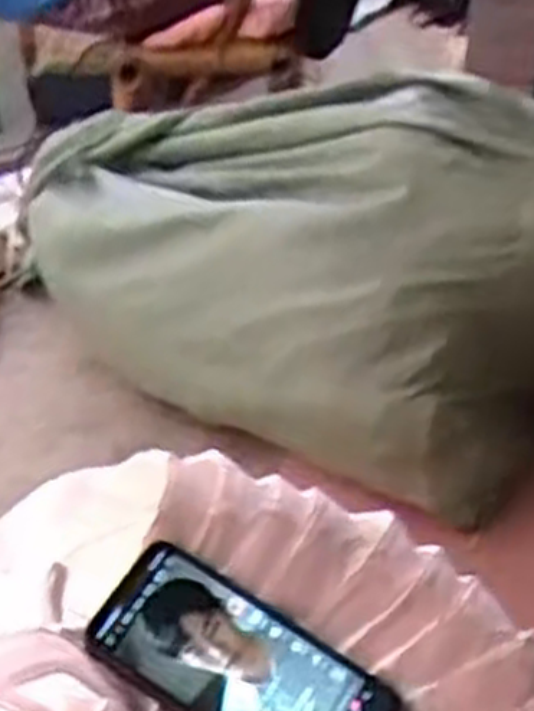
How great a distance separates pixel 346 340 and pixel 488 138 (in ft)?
0.876

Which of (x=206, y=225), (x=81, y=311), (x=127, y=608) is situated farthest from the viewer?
(x=81, y=311)

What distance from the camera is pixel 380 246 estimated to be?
3.988ft

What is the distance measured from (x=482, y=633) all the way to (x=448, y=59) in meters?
2.158

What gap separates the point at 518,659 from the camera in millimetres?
635

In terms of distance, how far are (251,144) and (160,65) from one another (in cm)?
55.7

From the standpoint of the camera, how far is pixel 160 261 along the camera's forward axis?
1.364 metres

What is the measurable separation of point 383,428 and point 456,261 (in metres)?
0.194

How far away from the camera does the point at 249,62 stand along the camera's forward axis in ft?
6.077

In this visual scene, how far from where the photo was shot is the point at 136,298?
140.0 cm

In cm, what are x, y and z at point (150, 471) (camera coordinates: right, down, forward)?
(-7.7, 7.6, 73.3)

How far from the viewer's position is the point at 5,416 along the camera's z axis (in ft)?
4.874

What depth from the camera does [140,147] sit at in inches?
59.00

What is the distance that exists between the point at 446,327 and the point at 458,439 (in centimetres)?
12.5

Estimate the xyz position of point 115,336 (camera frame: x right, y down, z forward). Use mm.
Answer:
(-196, -25, 1452)

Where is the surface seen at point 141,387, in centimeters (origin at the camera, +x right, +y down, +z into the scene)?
(-16.3, 4.2, 145.6)

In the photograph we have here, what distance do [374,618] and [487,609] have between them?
79 millimetres

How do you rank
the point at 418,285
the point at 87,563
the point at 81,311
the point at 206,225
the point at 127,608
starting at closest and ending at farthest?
the point at 127,608 → the point at 87,563 → the point at 418,285 → the point at 206,225 → the point at 81,311

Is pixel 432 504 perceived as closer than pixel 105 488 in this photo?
No

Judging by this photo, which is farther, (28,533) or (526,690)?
(28,533)

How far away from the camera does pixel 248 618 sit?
0.607 metres

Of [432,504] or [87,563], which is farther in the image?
[432,504]

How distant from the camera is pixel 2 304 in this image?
173.8 cm
